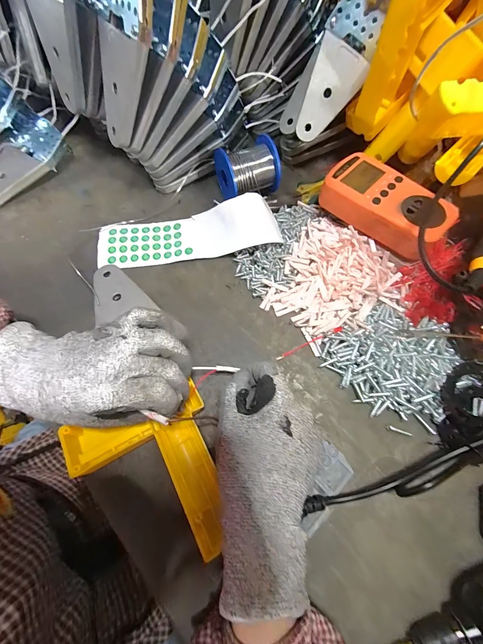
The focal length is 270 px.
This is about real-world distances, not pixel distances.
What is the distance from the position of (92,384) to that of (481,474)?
0.33 meters

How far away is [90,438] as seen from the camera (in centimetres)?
24.5

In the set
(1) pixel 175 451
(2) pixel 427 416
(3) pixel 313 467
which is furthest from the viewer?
(2) pixel 427 416

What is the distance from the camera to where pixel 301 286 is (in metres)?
0.29

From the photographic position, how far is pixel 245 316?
0.30 meters

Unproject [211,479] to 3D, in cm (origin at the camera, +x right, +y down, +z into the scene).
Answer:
(-2.4, 12.7, 21.7)

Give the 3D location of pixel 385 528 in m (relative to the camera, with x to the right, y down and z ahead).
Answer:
(0.119, 0.171, 0.223)

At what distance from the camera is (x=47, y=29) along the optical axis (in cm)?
25.8

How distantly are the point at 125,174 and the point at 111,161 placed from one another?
0.04m

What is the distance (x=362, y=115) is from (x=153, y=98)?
0.742 feet

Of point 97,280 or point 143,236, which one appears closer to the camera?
point 97,280

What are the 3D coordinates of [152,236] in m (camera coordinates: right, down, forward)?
(-0.110, -0.105, 0.331)

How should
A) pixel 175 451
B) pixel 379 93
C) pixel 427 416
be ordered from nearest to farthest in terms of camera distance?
1. pixel 175 451
2. pixel 427 416
3. pixel 379 93

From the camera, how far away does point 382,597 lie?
8.18 inches

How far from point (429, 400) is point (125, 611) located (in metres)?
0.40

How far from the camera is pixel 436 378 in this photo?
9.88 inches

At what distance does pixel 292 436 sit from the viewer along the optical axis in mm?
187

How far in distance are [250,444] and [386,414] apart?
15.4 centimetres

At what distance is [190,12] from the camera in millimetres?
237

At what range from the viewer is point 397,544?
0.22 m

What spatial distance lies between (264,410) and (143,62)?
1.022ft

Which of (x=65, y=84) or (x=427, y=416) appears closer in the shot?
(x=427, y=416)

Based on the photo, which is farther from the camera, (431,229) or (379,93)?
(379,93)
